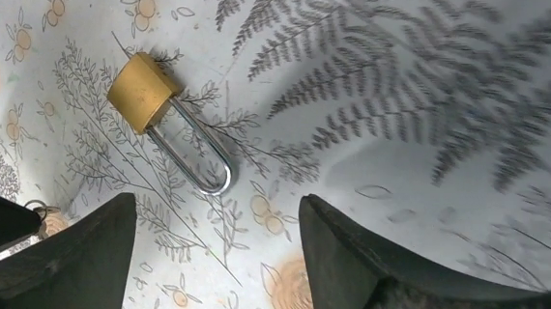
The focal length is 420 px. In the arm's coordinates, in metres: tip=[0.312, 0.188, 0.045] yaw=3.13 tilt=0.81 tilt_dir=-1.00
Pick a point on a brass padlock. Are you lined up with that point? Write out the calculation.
Brass padlock: at (142, 93)
Spot straight below the gripper: (262, 176)
Offset right in the image: about -0.055 m
Offset up in the image: about 0.034 m
Image right, in the arm's axes = (cos(yaw), sin(yaw)) = (cos(3.13), sin(3.13)) = (-1.000, 0.012)
Image up, in the arm's axes = (-sin(yaw), cos(yaw)) = (-0.012, -1.000)
Move = offset right * image right + offset up * image up = -0.055 * (-1.000, 0.012) + 0.034 * (-0.012, -1.000) = (0.055, -0.035) m
Goal = tip + move = (0.312, 0.188) + (0.055, -0.035) = (0.367, 0.153) m
Distance to move = sqrt(0.055^2 + (-0.035)^2) = 0.065 m
Lined up (within 0.02 m)? 0.065 >= 0.02, so no
